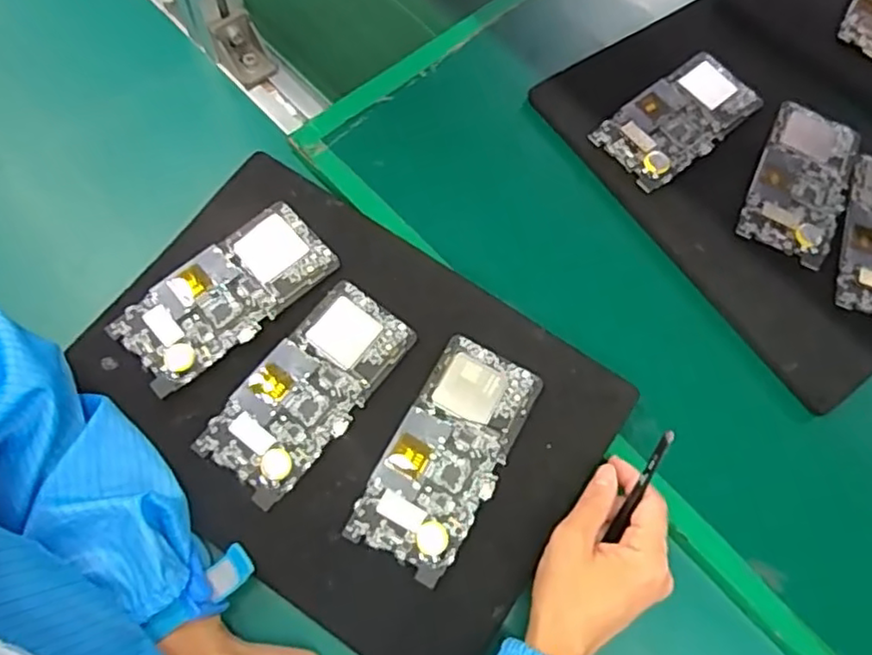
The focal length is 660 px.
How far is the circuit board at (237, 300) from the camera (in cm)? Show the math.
Edges: (140, 362), (313, 232)
Actual size ≈ 15.6 cm
Apparent size = √((313 − 140)² + (362 − 232)²) = 216 px
Distance from the camera = focal length × actual size ÷ apparent size = 660 × 15.6 ÷ 216 = 47.7 cm
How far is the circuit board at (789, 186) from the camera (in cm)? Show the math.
Edges: (827, 118), (777, 250)
Actual size ≈ 11.6 cm
Apparent size = √((827 − 777)² + (250 − 118)²) = 141 px
Distance from the camera = focal length × actual size ÷ apparent size = 660 × 11.6 ÷ 141 = 54.3 cm
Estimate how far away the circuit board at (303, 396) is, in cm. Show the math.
Edges: (384, 307), (235, 474)
Actual size ≈ 15.4 cm
Apparent size = √((384 − 235)² + (474 − 307)²) = 224 px
Distance from the camera = focal length × actual size ÷ apparent size = 660 × 15.4 ÷ 224 = 45.4 cm
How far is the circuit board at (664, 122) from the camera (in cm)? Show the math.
Edges: (621, 165), (735, 77)
Actual size ≈ 12.2 cm
Apparent size = √((735 − 621)² + (165 − 77)²) = 144 px
Distance from the camera = focal length × actual size ÷ apparent size = 660 × 12.2 ÷ 144 = 55.9 cm
